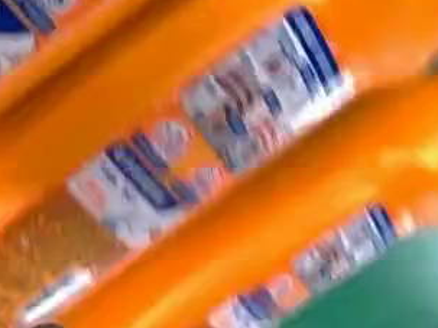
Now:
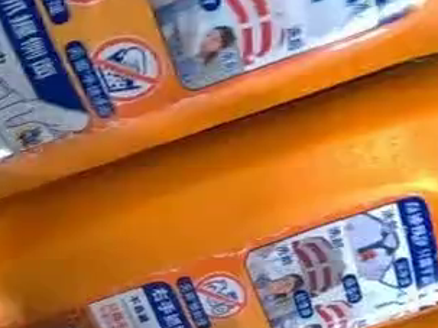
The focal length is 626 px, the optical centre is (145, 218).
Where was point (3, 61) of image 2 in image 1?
out of view
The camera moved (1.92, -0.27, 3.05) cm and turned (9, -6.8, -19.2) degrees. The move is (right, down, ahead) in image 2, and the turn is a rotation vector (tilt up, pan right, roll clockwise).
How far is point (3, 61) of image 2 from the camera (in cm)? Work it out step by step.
In image 1: out of view, so can't triangulate
Estimated depth ≈ 14.3 cm
